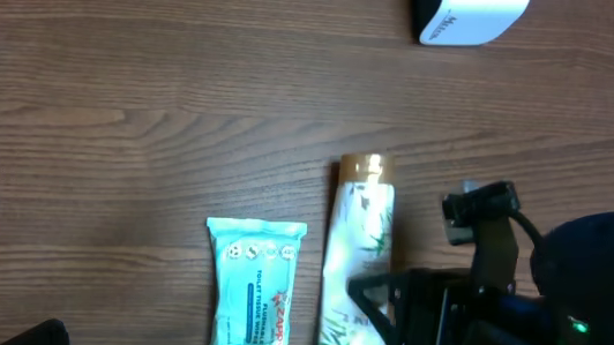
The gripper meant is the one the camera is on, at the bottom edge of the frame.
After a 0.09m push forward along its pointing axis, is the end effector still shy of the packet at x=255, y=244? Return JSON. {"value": true}
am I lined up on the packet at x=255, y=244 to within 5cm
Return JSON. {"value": false}
